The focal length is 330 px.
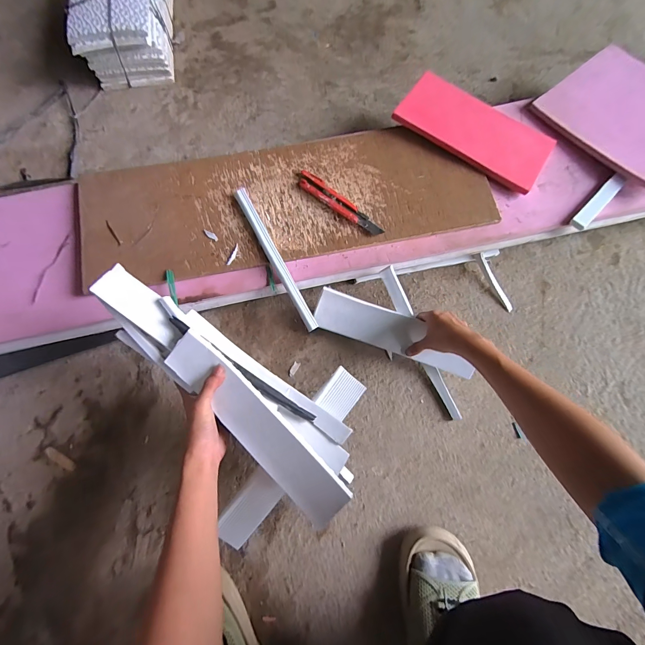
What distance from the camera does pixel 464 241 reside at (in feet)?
1.839

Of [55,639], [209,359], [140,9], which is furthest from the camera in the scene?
[140,9]

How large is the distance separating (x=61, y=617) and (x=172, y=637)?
37.7cm

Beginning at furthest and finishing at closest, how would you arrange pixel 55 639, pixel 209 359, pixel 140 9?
pixel 140 9, pixel 55 639, pixel 209 359

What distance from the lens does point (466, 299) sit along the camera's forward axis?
0.589 m

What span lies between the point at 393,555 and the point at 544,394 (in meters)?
0.333

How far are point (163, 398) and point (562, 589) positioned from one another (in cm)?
67.4

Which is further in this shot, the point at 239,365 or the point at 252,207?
the point at 252,207

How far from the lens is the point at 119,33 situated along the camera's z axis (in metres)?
0.610

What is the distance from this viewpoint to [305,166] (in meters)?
0.588

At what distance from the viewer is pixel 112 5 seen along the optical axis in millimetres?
613

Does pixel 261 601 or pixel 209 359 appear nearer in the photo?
pixel 209 359

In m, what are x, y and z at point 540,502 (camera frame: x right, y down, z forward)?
(0.337, 0.277, 0.504)

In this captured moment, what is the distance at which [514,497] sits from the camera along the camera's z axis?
506 mm

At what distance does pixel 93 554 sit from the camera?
1.592ft

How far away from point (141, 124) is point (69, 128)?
0.495 ft

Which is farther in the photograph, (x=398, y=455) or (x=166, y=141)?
(x=166, y=141)

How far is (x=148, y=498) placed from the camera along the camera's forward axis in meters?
0.505

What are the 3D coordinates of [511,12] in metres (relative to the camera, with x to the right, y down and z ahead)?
(0.440, -0.719, 0.758)

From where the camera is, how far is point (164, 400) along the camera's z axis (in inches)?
21.38

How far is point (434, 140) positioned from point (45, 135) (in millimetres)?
784

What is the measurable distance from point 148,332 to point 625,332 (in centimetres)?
76.5

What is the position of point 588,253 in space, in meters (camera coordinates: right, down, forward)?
(0.493, -0.127, 0.605)
